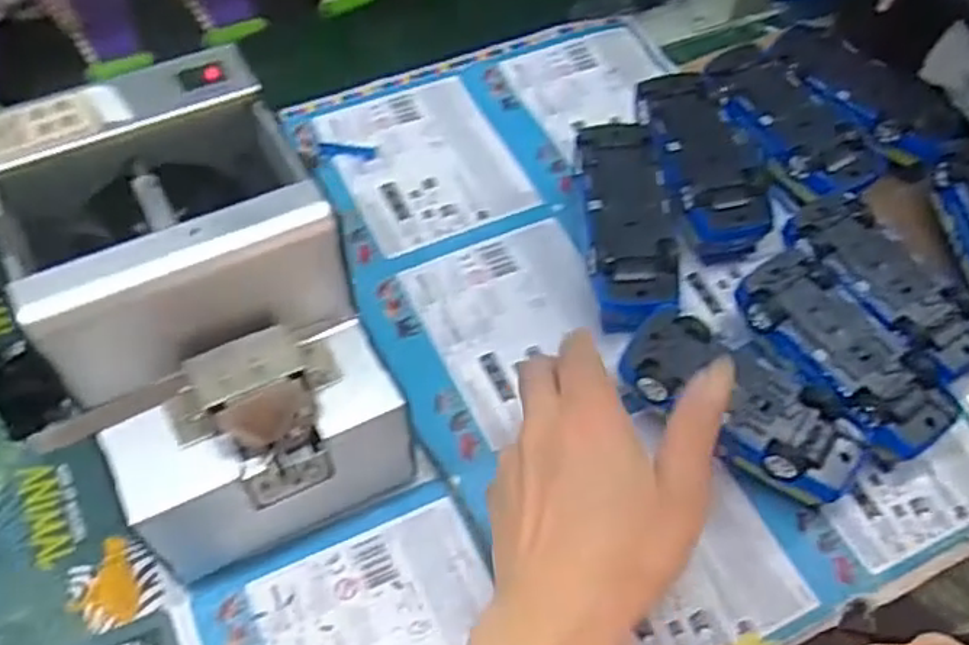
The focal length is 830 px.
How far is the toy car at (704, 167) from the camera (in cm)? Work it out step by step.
Edges: (673, 73), (745, 256)
Actual size ≈ 12.4 cm
Size in the image = √((745 - 673)² + (256 - 73)²) = 197 px
Depth = focal length × actual size / size in the image = 830 × 12.4 / 197 = 52.2 cm
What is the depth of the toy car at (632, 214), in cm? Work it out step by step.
Edges: (595, 125), (632, 332)
Actual size ≈ 12.6 cm
Size in the image = √((632 - 595)² + (332 - 125)²) = 210 px
Depth = focal length × actual size / size in the image = 830 × 12.6 / 210 = 49.8 cm
